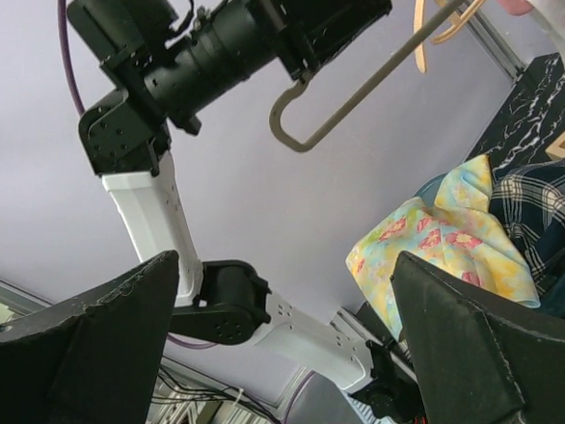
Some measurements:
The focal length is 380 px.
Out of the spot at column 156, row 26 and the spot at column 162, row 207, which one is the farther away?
That would be the spot at column 162, row 207.
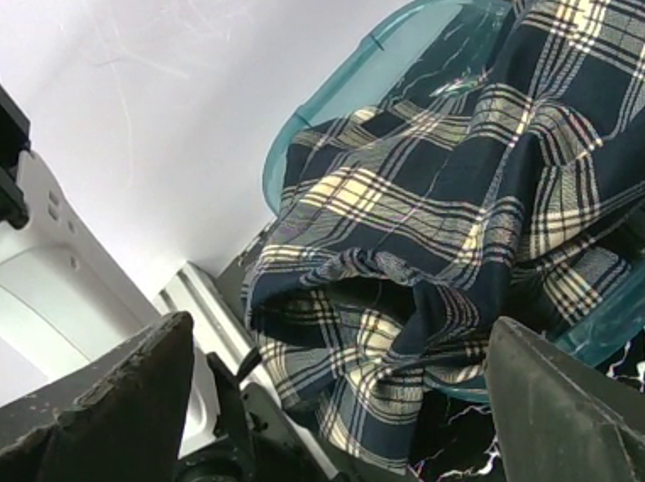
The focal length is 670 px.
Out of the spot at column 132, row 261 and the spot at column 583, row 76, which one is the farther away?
That would be the spot at column 132, row 261.
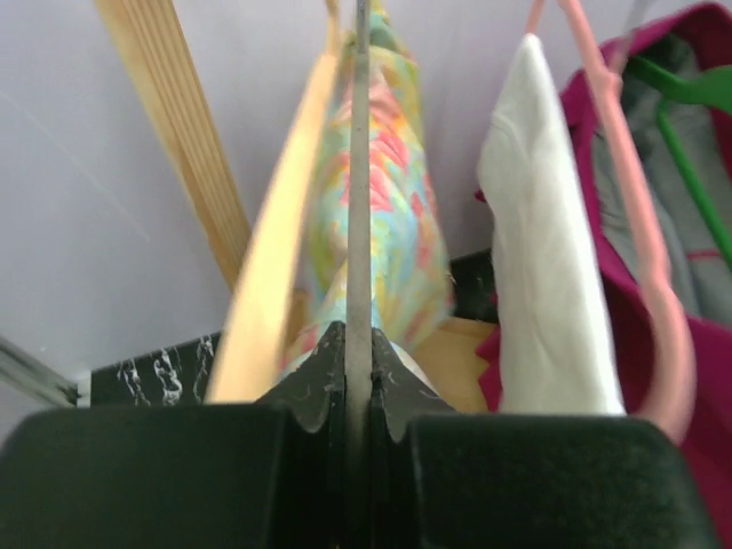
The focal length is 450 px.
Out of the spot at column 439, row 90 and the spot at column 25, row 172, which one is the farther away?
That would be the spot at column 439, row 90.
